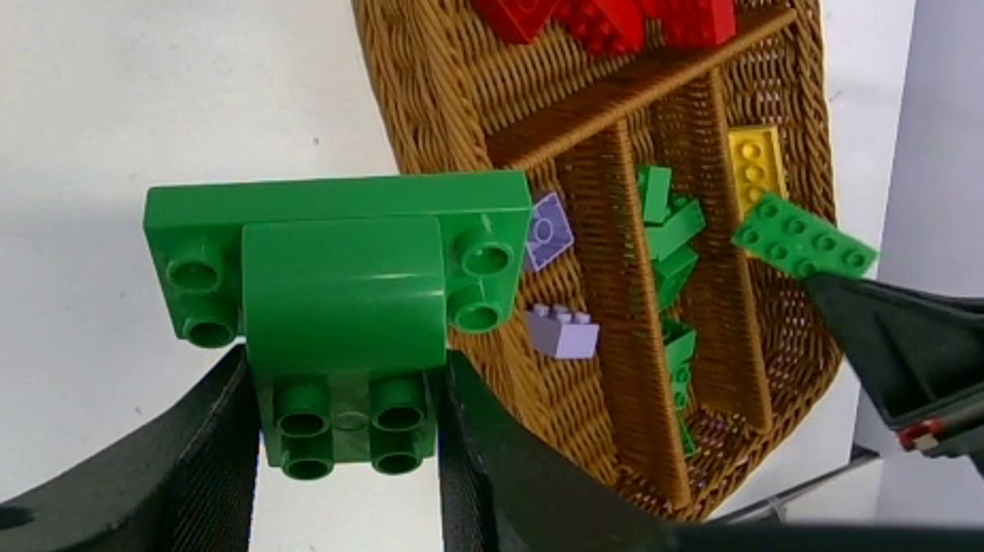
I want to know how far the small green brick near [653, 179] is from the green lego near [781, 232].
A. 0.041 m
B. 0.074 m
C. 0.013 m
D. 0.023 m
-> B
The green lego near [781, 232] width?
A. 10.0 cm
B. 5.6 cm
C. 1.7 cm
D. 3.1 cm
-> D
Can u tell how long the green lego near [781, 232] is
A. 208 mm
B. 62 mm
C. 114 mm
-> B
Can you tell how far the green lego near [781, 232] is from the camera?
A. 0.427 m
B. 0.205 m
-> A
